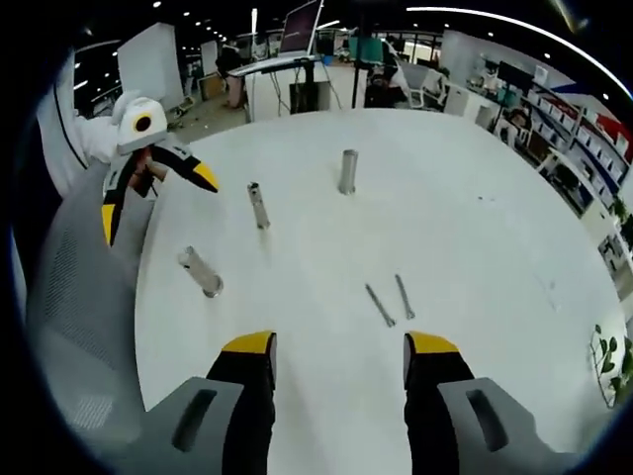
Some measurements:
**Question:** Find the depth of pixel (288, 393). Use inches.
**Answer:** 5.6

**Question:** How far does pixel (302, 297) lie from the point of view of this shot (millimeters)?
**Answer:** 201

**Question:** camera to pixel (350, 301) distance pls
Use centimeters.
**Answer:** 19.9

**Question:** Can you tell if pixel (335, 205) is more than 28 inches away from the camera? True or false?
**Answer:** False.

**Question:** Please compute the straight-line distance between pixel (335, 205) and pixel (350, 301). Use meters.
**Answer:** 0.137

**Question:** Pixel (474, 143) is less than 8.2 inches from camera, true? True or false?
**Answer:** False.

